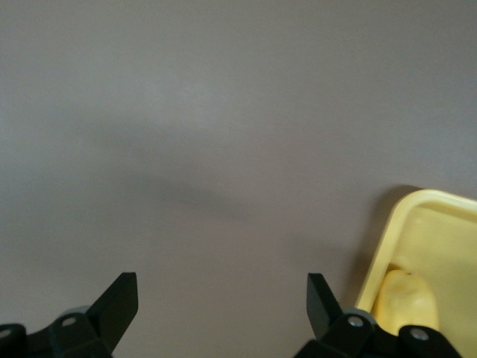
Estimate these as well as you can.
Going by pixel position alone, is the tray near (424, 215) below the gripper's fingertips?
No
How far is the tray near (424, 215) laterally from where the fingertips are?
8.4in right
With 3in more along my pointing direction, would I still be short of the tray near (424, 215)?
Yes
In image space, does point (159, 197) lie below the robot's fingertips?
No
